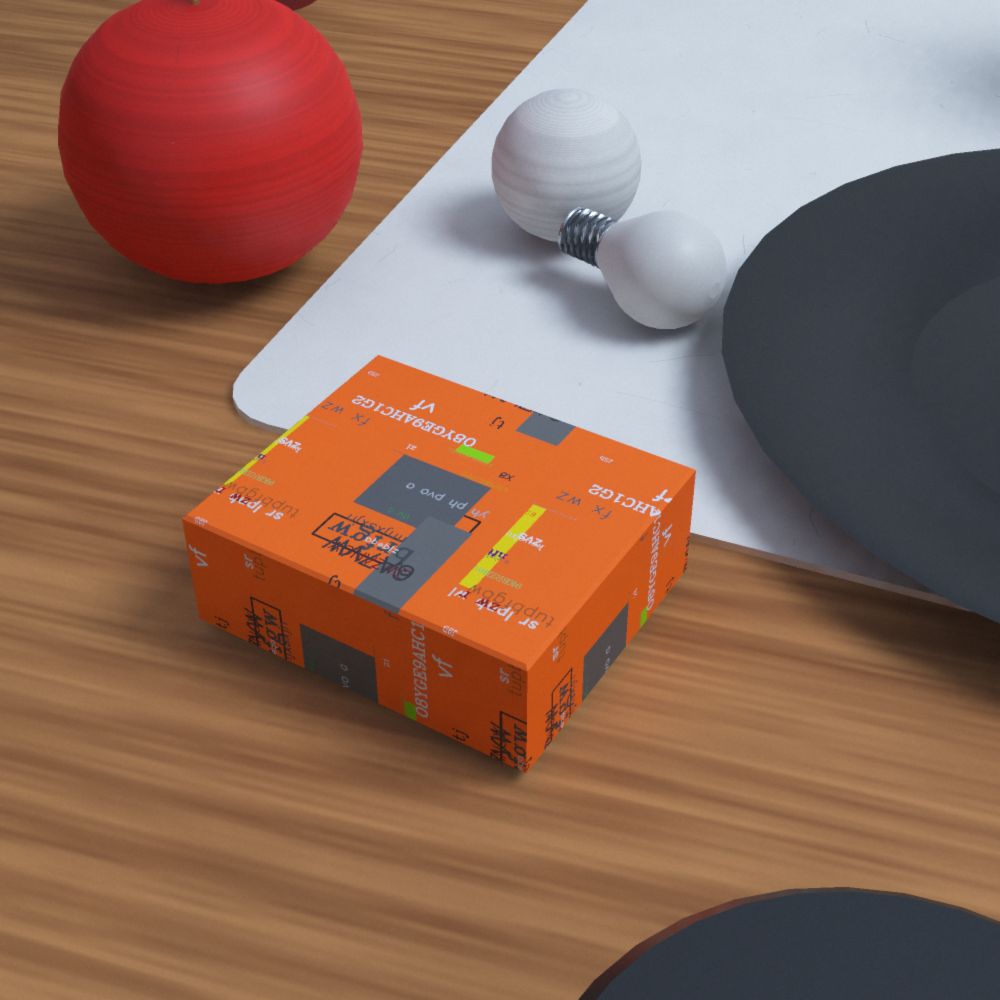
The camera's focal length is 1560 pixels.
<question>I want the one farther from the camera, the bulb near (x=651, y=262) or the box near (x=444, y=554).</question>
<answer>Farther: the bulb</answer>
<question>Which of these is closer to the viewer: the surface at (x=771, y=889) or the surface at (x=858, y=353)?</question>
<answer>It's the surface at (x=771, y=889).</answer>
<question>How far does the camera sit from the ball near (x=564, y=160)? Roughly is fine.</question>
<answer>The ball near (x=564, y=160) sits about 423 mm away.</answer>
